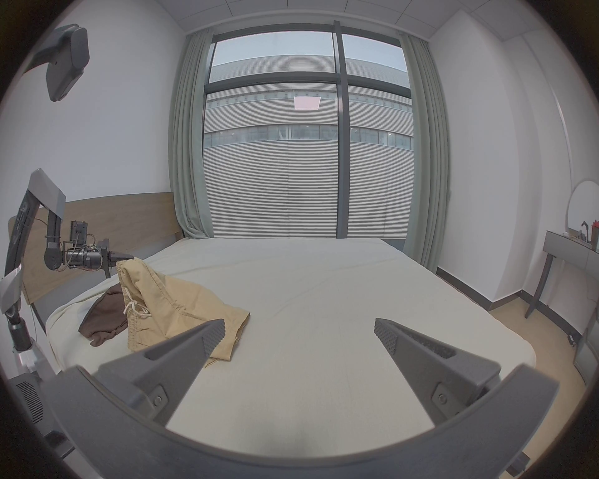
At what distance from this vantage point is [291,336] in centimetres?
43.1

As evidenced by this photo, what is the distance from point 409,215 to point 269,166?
4.723 feet

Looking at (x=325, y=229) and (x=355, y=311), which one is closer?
(x=355, y=311)

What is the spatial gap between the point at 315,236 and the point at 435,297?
120.3cm

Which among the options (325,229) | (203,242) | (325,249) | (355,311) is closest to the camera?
(355,311)

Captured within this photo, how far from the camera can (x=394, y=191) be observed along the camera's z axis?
140.0 cm

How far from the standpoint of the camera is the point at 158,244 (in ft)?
3.627

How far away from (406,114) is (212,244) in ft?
7.401

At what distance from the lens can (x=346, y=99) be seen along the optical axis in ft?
3.865

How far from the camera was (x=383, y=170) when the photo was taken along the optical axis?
135.7 cm

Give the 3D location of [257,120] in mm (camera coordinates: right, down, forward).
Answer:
(-388, -1150, 1309)

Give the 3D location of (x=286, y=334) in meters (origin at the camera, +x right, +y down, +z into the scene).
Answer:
(-0.034, 0.275, 0.437)

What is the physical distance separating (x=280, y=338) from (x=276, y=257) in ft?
2.037

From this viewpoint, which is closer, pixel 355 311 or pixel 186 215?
pixel 355 311

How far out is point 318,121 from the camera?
133.4 cm

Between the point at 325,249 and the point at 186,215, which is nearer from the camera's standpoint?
the point at 325,249

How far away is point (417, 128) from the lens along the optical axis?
1.122 meters

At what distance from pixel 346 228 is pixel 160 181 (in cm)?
180.1

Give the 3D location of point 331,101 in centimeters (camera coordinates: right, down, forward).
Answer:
(32.6, -137.1, 127.5)

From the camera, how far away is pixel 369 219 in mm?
1472

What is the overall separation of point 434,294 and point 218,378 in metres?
0.830

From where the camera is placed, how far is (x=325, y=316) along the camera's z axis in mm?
505

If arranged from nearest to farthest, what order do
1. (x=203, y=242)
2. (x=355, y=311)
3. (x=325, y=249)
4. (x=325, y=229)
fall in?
(x=355, y=311)
(x=325, y=249)
(x=203, y=242)
(x=325, y=229)
